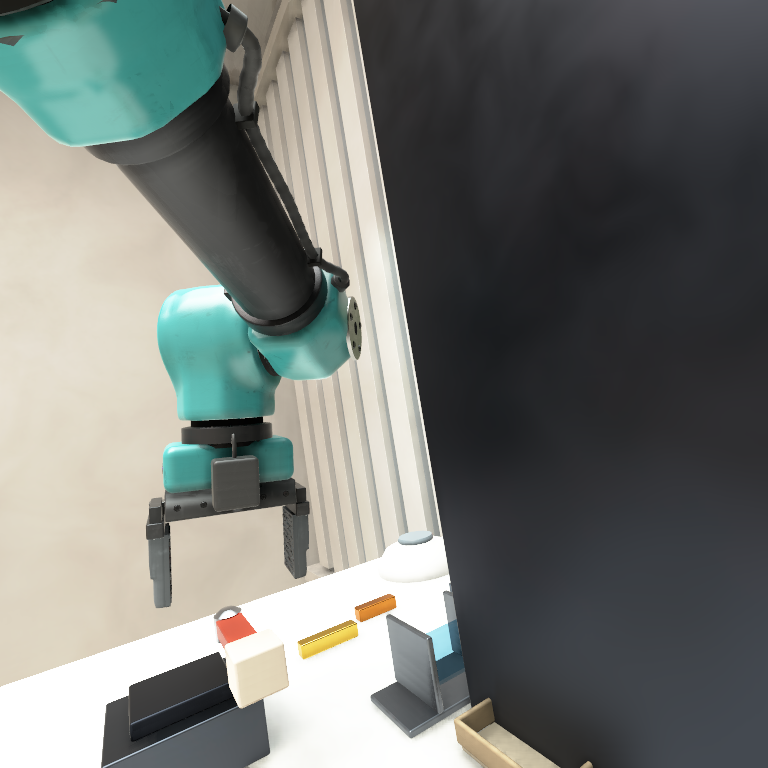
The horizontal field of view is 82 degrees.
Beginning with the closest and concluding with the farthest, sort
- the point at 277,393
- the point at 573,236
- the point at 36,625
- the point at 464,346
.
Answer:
1. the point at 573,236
2. the point at 464,346
3. the point at 36,625
4. the point at 277,393

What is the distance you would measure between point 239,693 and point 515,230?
1.132 ft

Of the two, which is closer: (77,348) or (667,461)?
(667,461)

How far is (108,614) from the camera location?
1.756 metres

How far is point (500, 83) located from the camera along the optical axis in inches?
10.96

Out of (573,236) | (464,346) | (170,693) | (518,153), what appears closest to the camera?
(573,236)

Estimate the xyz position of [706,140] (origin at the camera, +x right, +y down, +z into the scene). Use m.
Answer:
(0.137, -0.103, 0.188)

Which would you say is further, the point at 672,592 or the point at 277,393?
the point at 277,393

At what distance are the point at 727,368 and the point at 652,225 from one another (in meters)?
0.074

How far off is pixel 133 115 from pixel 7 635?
218.3 cm

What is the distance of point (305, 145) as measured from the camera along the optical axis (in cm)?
176.8

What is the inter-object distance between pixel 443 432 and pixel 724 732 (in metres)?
0.225

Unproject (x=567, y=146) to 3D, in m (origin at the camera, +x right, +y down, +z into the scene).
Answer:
(0.101, -0.130, 0.243)

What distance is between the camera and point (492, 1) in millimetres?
278

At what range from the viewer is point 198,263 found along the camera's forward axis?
2.146 meters

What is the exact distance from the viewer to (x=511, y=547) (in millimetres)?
306

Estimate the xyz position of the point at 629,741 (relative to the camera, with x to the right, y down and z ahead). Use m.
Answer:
(0.135, 0.196, 0.243)

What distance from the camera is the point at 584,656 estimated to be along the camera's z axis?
26.3 centimetres

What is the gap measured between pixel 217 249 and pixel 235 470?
0.165 meters

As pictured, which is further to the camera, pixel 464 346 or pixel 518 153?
pixel 464 346

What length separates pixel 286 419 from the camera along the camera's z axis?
2.241m

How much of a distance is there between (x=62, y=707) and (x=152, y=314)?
1817 millimetres

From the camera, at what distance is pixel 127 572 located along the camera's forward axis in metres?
1.809
